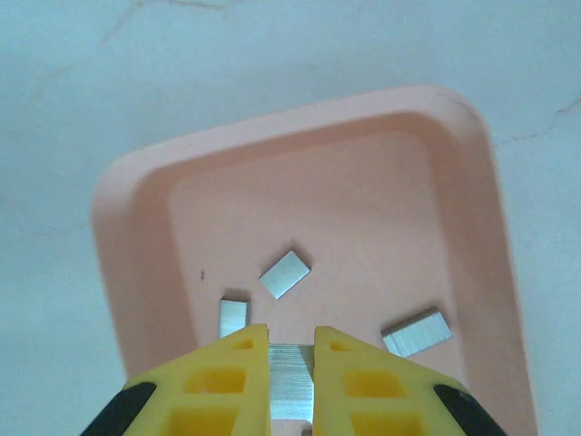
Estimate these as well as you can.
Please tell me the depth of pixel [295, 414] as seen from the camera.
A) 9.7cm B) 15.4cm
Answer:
A) 9.7cm
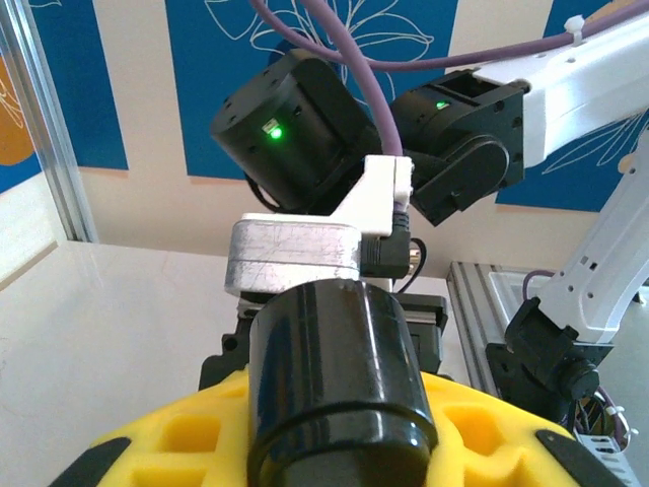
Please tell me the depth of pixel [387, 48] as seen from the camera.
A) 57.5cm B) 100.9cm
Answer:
A) 57.5cm
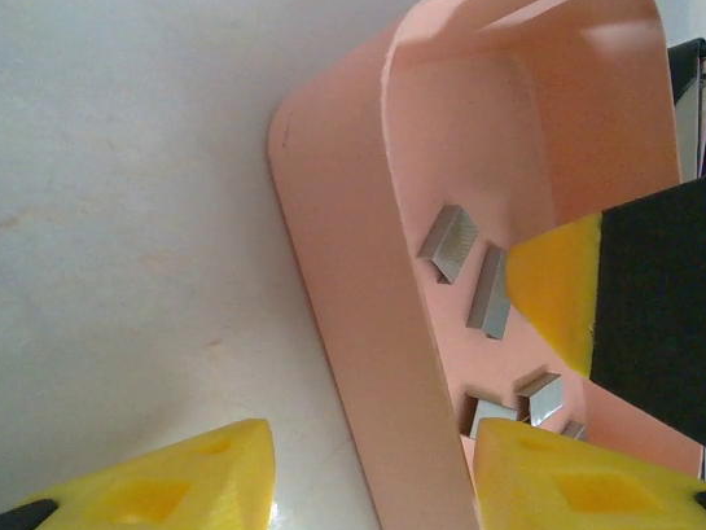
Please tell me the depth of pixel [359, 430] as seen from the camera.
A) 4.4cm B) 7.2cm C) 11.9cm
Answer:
C) 11.9cm
